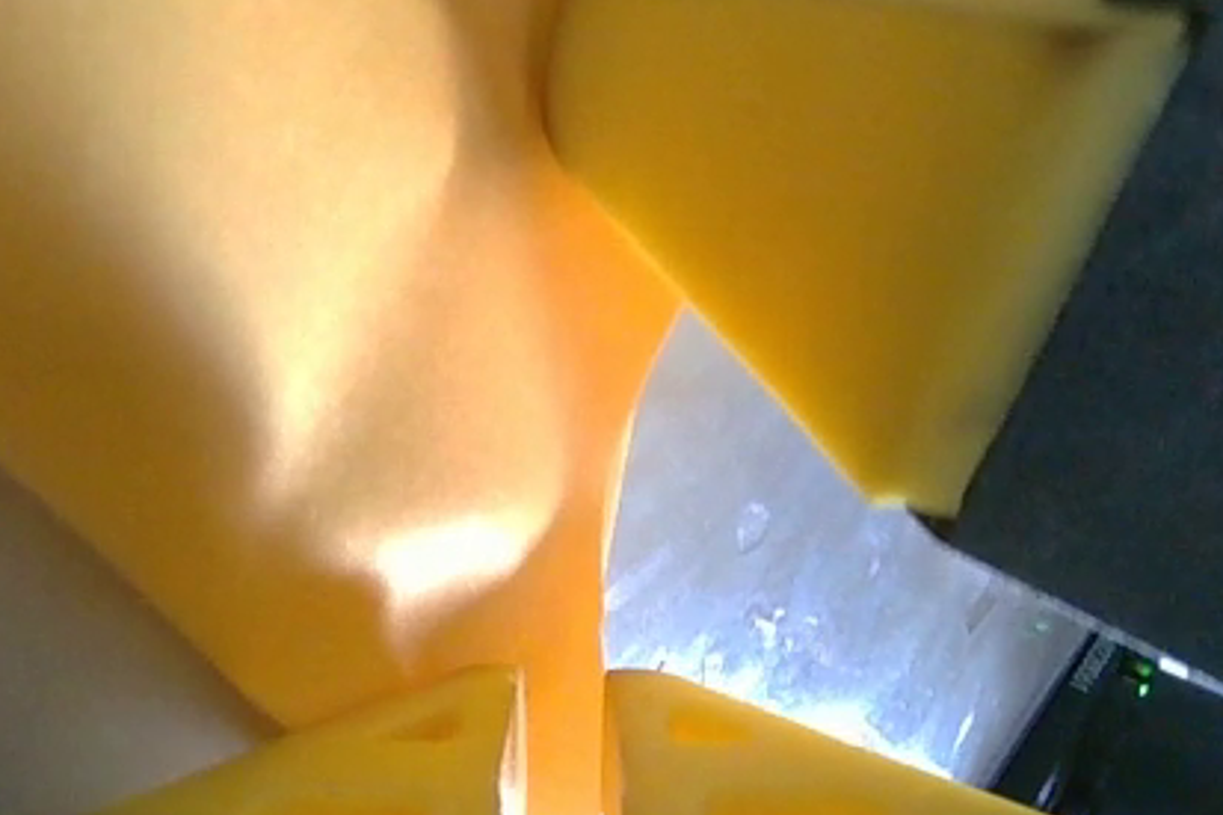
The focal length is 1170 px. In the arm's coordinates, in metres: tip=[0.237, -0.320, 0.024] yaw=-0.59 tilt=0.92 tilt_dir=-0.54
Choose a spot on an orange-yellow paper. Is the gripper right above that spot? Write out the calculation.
Orange-yellow paper: at (105, 51)
Spot straight below the gripper: (481, 678)
Offset right in the picture ~ -0.026 m
Offset up in the picture ~ 0.057 m
Picture right, in the arm's axes = (cos(yaw), sin(yaw)) = (cos(-0.59), sin(-0.59)) = (0.831, -0.556)
Picture up, in the arm's axes = (-sin(yaw), cos(yaw)) = (0.556, 0.831)
Move = offset right * picture right + offset up * picture up = -0.026 * (0.831, -0.556) + 0.057 * (0.556, 0.831) = (0.010, 0.062) m
New position = tip + move = (0.237, -0.320) + (0.010, 0.062) = (0.247, -0.258) m
Distance to move = sqrt(0.010**2 + 0.062**2) = 0.063 m
Lined up (within 0.02 m)? 0.063 >= 0.02, so no
